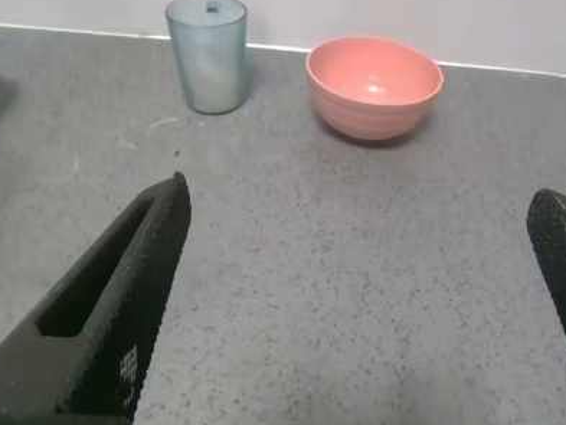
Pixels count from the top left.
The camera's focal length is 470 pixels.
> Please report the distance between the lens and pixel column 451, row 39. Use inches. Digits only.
25.2
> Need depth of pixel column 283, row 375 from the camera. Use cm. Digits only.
32.6
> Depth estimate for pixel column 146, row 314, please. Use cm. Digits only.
9.1
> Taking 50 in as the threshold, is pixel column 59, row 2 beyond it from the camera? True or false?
False.
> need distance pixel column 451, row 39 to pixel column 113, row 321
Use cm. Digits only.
67.3
